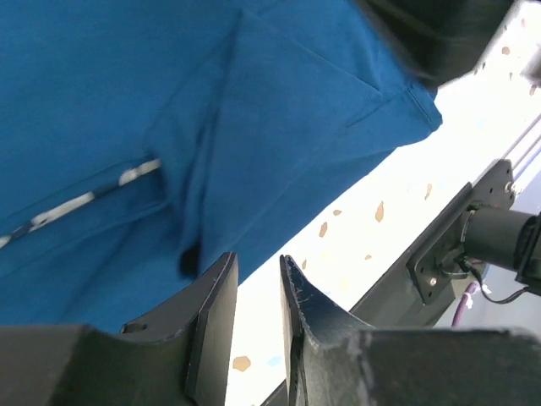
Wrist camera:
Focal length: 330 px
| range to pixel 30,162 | 6.0 inches |
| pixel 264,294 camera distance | 10.0 inches |
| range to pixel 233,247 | 8.8 inches |
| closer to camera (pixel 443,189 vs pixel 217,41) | pixel 217,41 |
